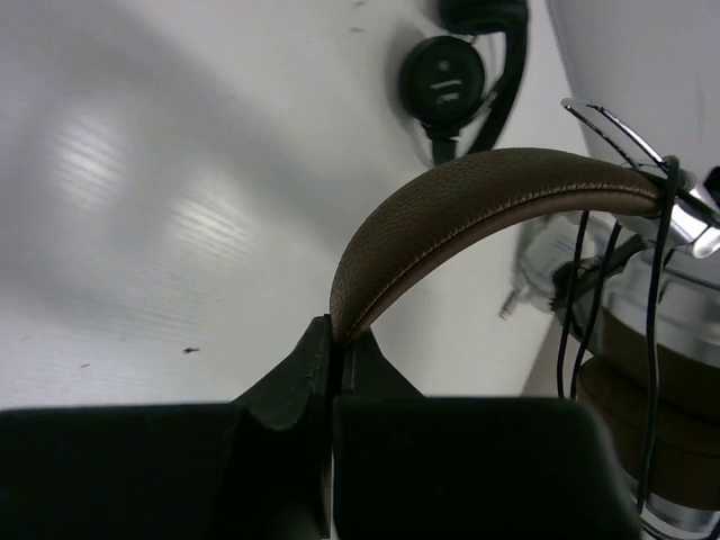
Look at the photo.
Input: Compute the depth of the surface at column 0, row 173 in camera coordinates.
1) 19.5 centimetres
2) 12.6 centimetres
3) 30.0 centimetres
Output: 1)
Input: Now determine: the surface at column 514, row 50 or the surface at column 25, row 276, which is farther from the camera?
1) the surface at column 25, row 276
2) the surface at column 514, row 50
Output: 2)
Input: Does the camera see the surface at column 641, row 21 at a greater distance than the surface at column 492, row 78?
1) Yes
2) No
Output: 1)
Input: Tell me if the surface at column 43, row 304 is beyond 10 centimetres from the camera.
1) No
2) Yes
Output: 2)
